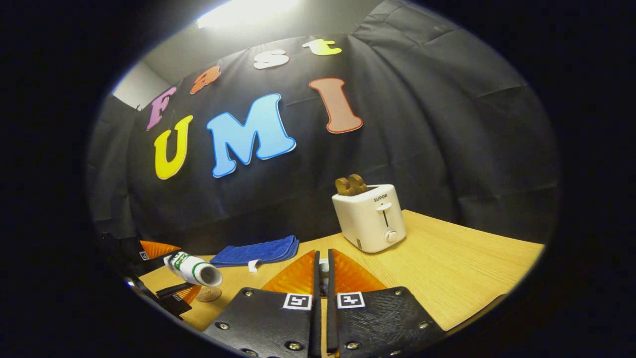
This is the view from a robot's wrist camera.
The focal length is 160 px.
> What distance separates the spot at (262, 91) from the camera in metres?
0.574m.
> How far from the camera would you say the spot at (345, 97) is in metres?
0.617m.
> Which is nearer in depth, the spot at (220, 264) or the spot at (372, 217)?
The spot at (372, 217).
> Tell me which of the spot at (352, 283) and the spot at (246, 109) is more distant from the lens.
The spot at (246, 109).
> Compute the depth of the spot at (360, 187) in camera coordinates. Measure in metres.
0.399m.
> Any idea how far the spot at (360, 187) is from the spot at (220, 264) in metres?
0.541m.
